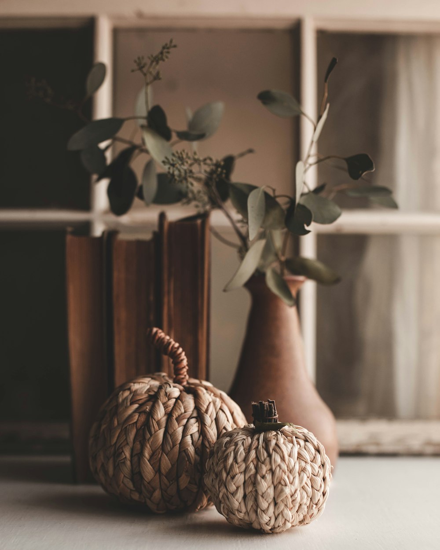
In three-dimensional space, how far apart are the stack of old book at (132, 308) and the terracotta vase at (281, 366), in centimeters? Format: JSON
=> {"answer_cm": 14.4}
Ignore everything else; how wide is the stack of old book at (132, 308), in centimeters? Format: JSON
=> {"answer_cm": 13.9}
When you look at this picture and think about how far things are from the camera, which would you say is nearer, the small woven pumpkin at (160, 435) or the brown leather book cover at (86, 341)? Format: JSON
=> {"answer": "small woven pumpkin"}
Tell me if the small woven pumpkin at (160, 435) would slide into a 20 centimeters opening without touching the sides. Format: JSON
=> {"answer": true}
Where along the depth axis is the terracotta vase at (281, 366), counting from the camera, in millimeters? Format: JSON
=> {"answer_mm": 690}
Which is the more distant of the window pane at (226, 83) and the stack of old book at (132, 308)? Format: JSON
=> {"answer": "window pane"}
